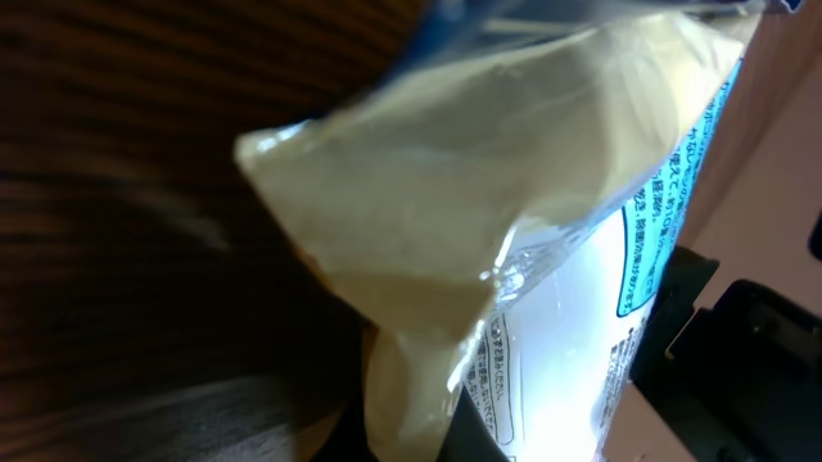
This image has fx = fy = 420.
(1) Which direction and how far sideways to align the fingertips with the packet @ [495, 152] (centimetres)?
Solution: Right by 1.4 centimetres
